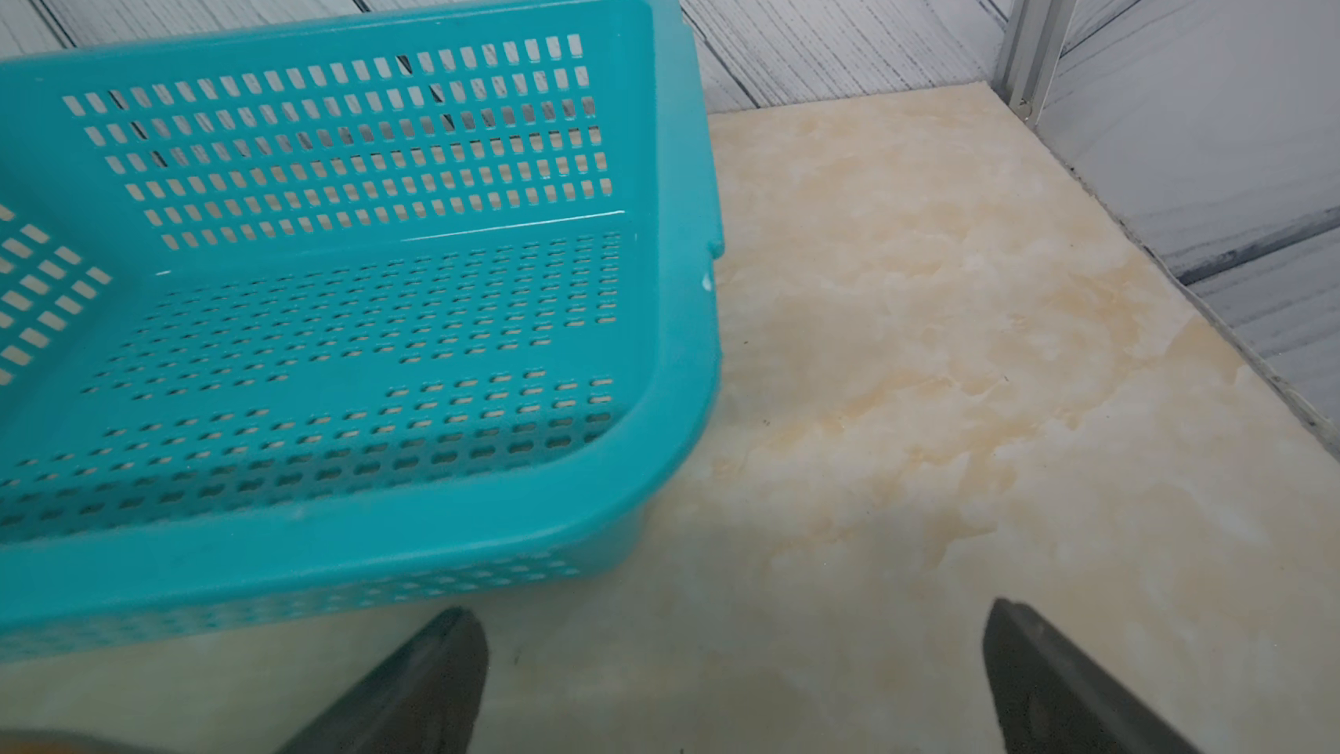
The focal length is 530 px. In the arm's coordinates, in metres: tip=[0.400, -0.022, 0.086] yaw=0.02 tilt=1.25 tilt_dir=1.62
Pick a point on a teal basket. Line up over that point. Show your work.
Teal basket: at (358, 246)
Spot straight below the gripper: (757, 710)
Error right in the picture ~ -0.222 m
Error up in the picture ~ 0.200 m
Picture right, in the arm's axes = (cos(yaw), sin(yaw)) = (cos(0.02), sin(0.02)) = (1.000, 0.020)
Picture up, in the arm's axes = (-sin(yaw), cos(yaw)) = (-0.020, 1.000)
Move = error right * picture right + error up * picture up = -0.222 * (1.000, 0.020) + 0.200 * (-0.020, 1.000) = (-0.226, 0.196) m
Goal = tip + move = (0.400, -0.022) + (-0.226, 0.196) = (0.174, 0.174) m
Length of the move = sqrt((-0.226)**2 + 0.196**2) = 0.299 m
Lined up already (within 0.02 m)? 0.299 >= 0.02, so no
